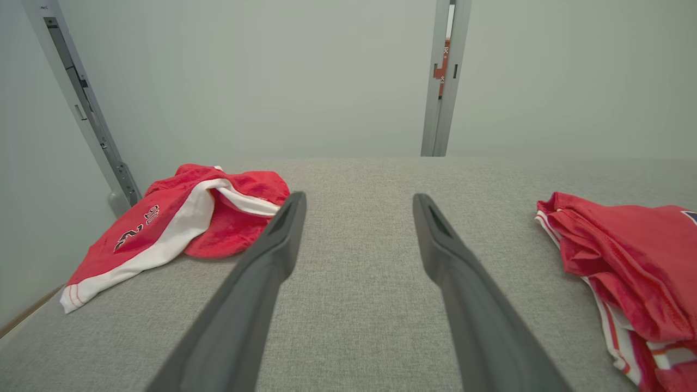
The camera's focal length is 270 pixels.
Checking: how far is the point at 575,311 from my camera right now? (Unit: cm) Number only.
21.3
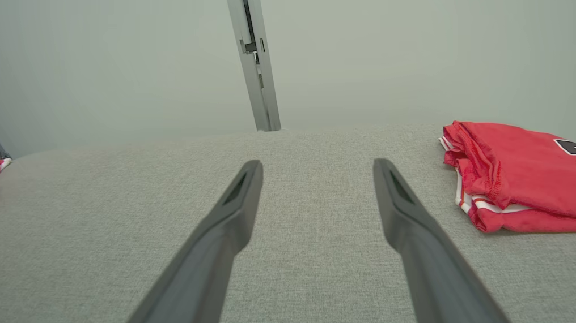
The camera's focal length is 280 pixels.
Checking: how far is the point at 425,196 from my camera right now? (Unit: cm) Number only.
30.5
